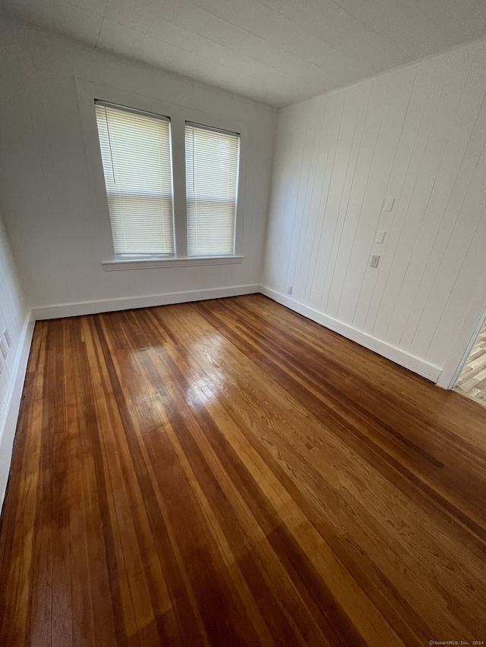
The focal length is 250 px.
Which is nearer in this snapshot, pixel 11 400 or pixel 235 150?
pixel 11 400

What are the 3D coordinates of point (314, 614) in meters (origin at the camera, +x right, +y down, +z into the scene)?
(0.25, 1.04, 0.90)

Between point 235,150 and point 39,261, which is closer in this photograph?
point 39,261

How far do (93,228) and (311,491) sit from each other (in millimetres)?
3138

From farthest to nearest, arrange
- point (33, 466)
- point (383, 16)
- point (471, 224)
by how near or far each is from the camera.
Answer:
1. point (471, 224)
2. point (383, 16)
3. point (33, 466)

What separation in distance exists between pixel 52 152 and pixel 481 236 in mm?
3743

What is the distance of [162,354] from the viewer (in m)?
2.39

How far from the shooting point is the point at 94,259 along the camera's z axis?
9.50 ft

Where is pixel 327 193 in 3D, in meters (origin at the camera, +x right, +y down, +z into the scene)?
(0.98, -1.51, 2.92)

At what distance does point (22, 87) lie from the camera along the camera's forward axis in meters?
2.15

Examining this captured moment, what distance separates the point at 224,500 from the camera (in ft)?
4.05

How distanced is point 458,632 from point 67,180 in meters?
3.91

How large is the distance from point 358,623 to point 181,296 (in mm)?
3318

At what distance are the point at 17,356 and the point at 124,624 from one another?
1866 millimetres

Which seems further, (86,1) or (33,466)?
(86,1)

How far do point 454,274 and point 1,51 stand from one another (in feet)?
13.3

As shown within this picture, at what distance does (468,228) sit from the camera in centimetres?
192

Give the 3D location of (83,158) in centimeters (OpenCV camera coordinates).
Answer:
(-159, -165, 252)

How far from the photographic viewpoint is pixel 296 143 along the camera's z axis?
3.17 m

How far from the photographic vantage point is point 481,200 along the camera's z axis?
1845 millimetres

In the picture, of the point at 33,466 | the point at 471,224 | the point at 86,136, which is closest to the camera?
the point at 33,466

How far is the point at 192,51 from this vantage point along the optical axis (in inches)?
86.4

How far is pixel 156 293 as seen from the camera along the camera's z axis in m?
3.39
